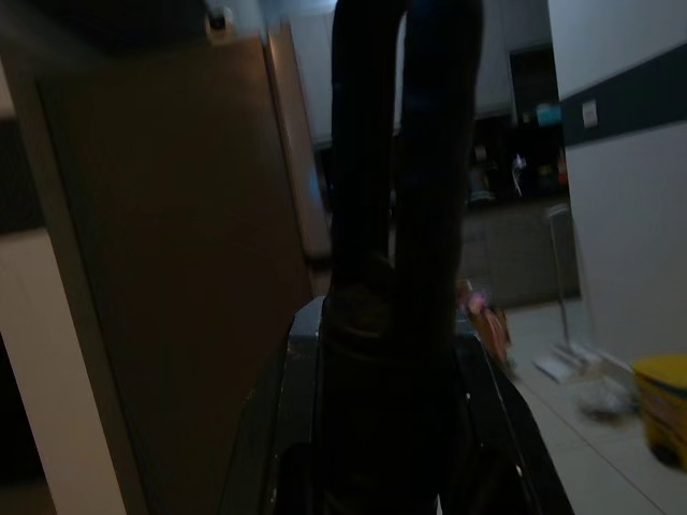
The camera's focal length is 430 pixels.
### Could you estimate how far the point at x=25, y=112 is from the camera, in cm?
It's roughly 82.7 centimetres from the lens.

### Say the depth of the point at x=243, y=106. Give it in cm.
Around 85.3 centimetres.

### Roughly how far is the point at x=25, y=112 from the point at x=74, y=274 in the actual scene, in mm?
About 336 millimetres, straight-line.

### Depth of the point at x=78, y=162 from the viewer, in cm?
Roughly 86.6 centimetres from the viewpoint.

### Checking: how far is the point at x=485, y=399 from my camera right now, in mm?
67 millimetres.

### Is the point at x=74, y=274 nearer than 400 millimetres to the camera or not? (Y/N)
N

